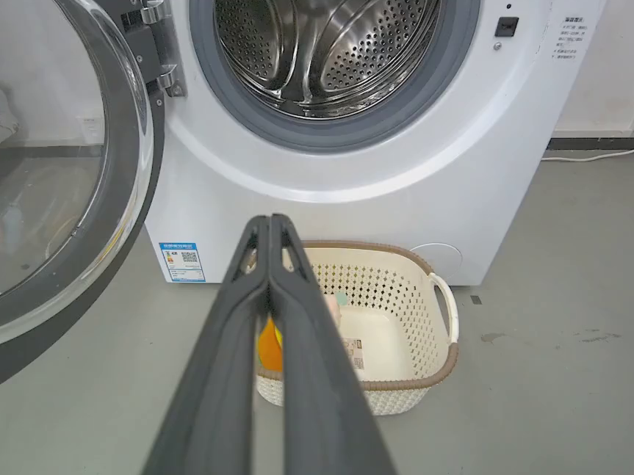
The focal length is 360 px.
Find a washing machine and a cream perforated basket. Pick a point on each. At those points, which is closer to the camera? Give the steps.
Washing machine: pixel (372, 113), depth ≈ 50.3 cm
Cream perforated basket: pixel (391, 313), depth ≈ 64.2 cm
Compare the depths: 50.3 < 64.2
Closer: washing machine
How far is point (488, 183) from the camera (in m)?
0.517
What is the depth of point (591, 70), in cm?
90.9
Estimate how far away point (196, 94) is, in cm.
48.4
